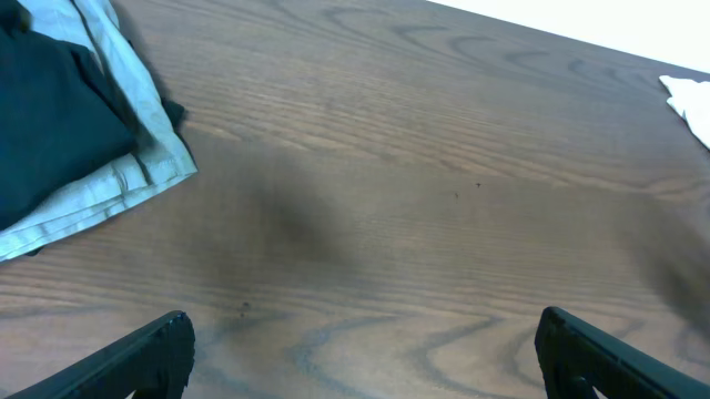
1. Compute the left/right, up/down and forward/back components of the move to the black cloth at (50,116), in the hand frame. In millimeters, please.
Left by 208 mm; up by 17 mm; forward by 170 mm
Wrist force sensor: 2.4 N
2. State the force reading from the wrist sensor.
2.4 N
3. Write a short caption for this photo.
Folded cloths on a wooden table
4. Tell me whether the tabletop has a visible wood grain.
Yes, it does.
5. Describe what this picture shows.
A wood-grain tabletop with a dark cloth and a light blue cloth piled at the upper left, a bit of white material at the right edge, and two black gripper fingers at the bottom.
